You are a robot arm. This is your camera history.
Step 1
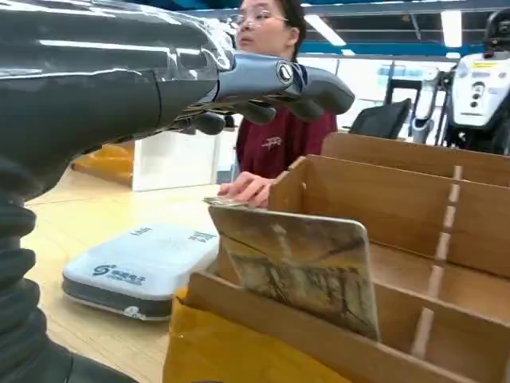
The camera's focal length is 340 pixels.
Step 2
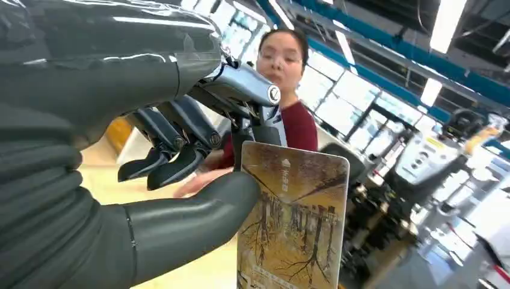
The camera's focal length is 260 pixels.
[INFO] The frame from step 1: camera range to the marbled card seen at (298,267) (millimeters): 109
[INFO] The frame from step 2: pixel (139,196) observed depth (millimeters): 493
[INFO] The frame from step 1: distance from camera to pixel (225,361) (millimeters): 137
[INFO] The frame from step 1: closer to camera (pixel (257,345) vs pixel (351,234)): pixel (351,234)
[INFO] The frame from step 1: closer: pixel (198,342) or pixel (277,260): pixel (277,260)
